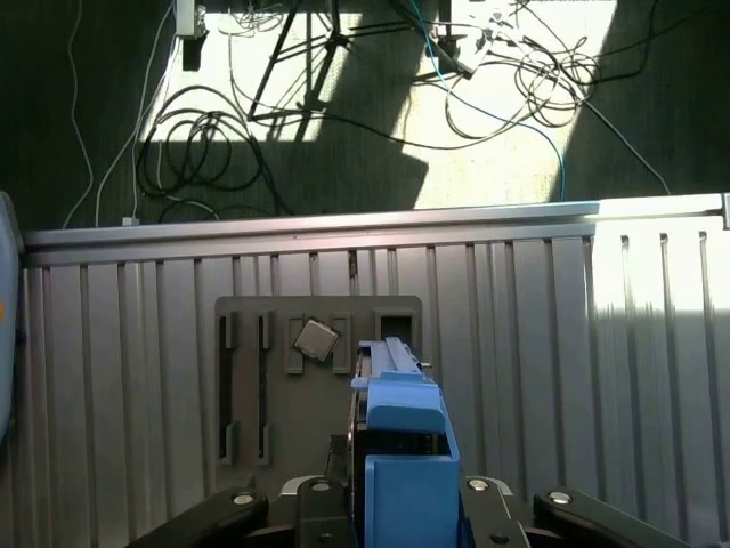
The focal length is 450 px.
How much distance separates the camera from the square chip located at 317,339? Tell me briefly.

Roughly 43.8 cm from the viewpoint.

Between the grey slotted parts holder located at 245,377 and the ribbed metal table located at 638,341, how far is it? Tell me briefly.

Straight line: 39.8 cm.

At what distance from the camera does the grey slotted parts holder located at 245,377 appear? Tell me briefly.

Looks like 44.5 cm.

